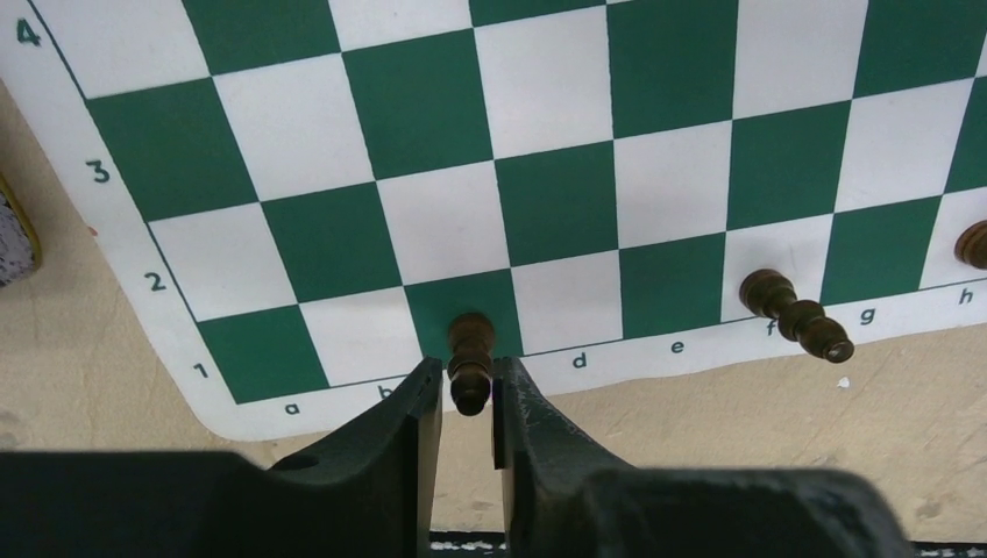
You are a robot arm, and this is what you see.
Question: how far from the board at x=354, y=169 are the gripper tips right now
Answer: The board at x=354, y=169 lies roughly 7 centimeters from the fingertips.

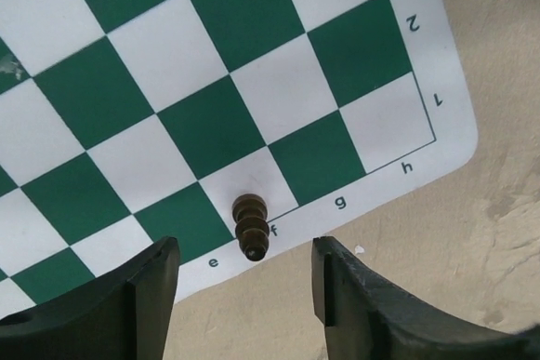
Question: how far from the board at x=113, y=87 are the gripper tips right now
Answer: The board at x=113, y=87 lies roughly 9 centimeters from the fingertips.

